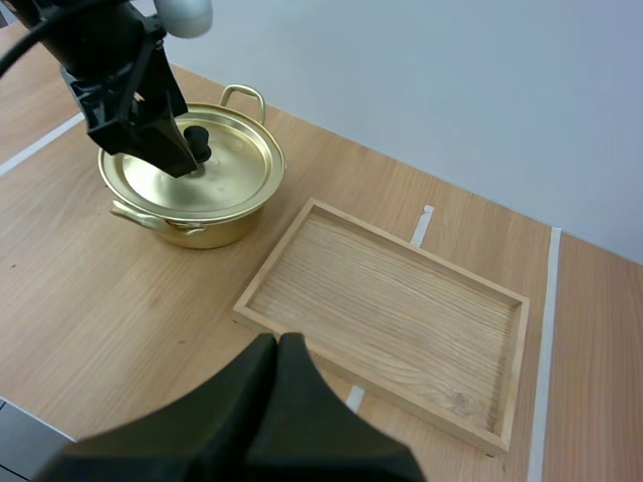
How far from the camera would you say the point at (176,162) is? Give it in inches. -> 12.9 inches
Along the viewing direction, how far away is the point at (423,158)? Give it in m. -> 0.513 meters
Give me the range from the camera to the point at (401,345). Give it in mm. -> 369 millimeters
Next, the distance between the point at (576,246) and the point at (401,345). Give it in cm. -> 29.0 centimeters
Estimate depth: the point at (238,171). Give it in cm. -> 37.3 centimeters
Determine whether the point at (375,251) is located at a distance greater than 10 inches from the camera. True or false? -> true
